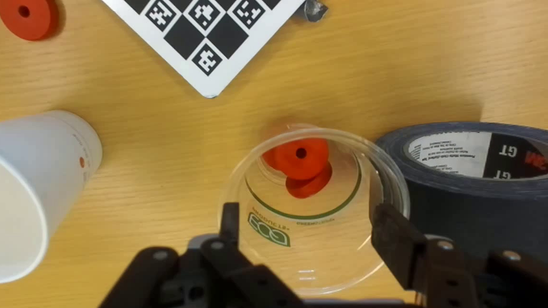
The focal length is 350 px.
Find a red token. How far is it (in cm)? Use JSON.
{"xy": [28, 15], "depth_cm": 23.5}
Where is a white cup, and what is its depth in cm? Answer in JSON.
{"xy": [18, 165], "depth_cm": 17.4}
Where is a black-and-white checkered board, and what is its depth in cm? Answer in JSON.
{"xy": [207, 35], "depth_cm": 22.5}
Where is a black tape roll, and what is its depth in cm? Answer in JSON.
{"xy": [472, 164], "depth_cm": 24.7}
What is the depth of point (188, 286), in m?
0.113
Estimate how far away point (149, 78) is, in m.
0.256
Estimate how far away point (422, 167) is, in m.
0.194
